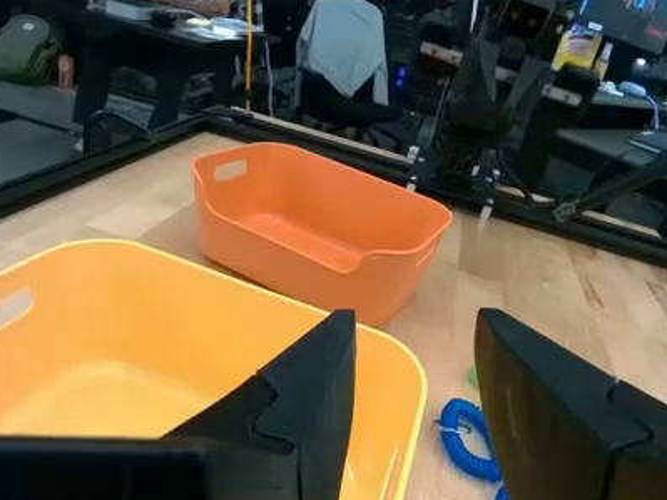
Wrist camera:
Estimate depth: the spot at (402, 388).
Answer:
The spot at (402, 388) sits about 10.5 in away.
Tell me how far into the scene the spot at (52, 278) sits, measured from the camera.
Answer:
Looks like 11.4 in.
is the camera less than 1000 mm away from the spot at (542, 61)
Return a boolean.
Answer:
true
